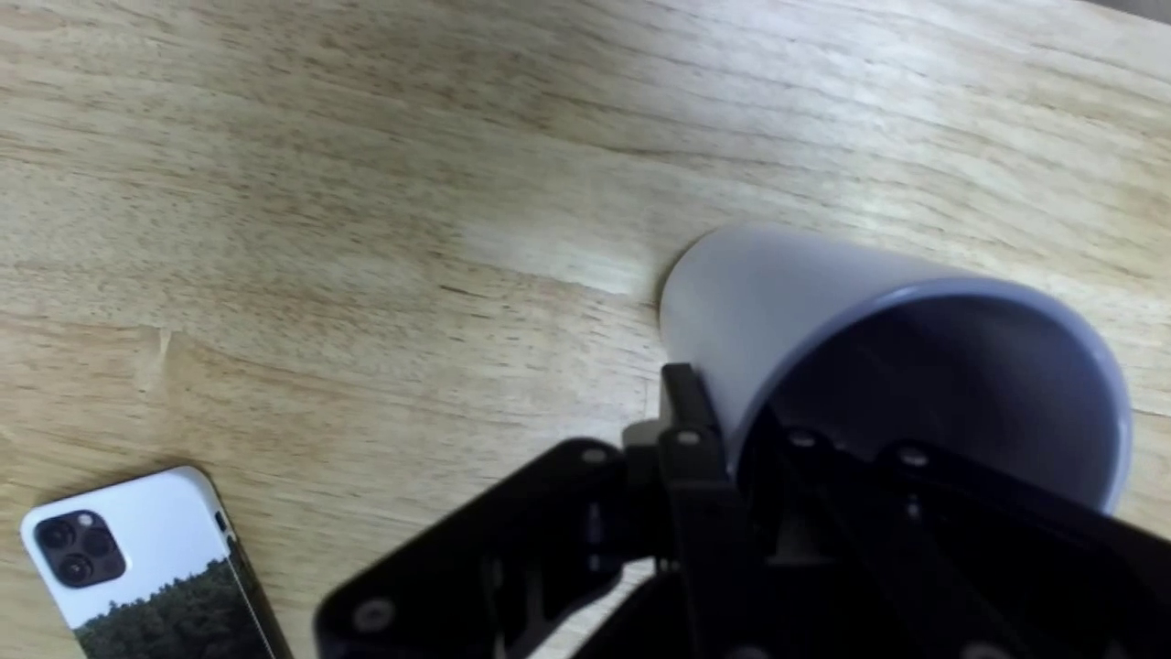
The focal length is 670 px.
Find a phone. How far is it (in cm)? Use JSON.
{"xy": [132, 545], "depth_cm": 26.4}
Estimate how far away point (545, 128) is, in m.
0.241
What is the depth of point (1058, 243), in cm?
25.8
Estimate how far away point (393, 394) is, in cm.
26.3
